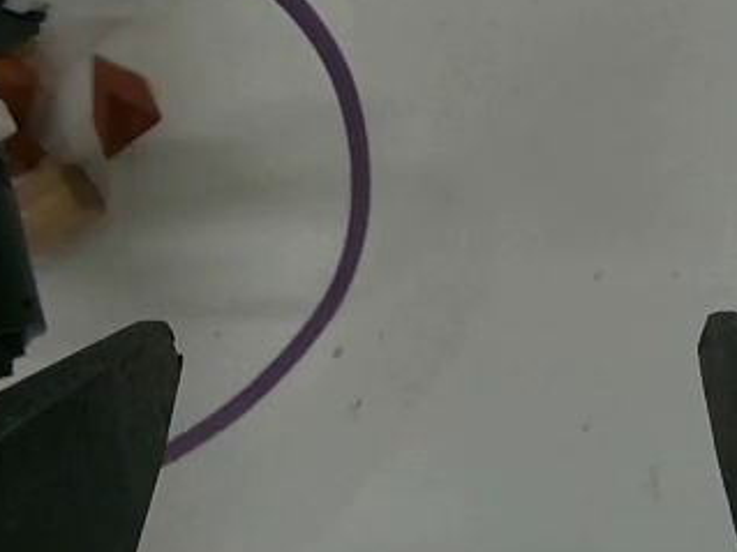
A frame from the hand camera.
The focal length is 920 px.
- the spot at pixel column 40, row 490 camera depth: 10.9 cm
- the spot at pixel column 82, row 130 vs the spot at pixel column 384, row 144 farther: The spot at pixel column 82, row 130
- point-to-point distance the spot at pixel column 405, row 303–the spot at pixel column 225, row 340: 10.1 cm
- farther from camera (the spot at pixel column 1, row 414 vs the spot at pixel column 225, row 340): The spot at pixel column 225, row 340
